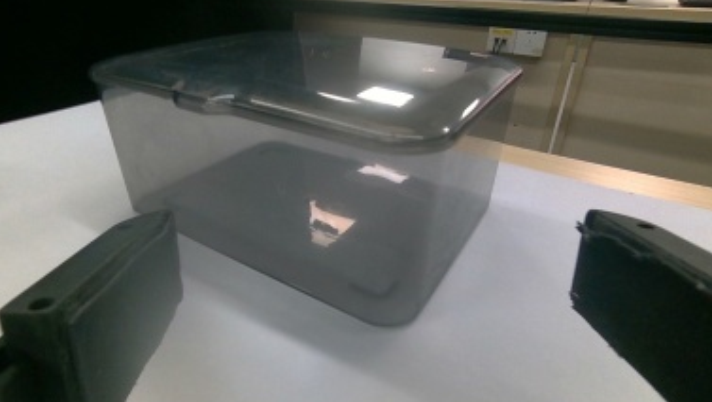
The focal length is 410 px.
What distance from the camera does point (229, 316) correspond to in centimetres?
20.7

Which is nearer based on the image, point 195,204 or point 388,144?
point 388,144

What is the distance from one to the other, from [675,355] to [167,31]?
1658 millimetres

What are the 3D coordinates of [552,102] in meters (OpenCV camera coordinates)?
(0.637, -0.320, 1.350)

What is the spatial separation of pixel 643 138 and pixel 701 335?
4.894 ft

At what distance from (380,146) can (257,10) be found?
1353 mm

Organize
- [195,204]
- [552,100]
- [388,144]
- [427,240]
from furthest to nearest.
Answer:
[552,100]
[195,204]
[427,240]
[388,144]

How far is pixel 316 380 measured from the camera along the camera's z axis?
0.581ft

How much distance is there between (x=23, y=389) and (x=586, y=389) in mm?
195

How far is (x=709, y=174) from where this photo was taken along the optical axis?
1.249 m

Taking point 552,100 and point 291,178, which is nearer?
point 291,178

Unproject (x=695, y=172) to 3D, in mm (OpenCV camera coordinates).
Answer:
(1019, -86, 1263)

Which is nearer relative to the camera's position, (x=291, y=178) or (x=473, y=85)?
(x=291, y=178)

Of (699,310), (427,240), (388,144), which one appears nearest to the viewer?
(699,310)

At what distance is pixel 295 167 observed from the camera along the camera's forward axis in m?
0.183

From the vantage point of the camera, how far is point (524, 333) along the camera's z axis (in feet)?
0.666

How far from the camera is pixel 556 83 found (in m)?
1.320

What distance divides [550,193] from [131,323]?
321mm

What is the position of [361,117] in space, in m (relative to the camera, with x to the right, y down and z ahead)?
(0.002, -0.033, 0.162)

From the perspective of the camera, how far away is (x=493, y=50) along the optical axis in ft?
4.353

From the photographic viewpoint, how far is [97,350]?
0.061 metres

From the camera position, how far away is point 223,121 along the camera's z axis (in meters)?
0.195

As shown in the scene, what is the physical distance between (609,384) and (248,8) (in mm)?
1438
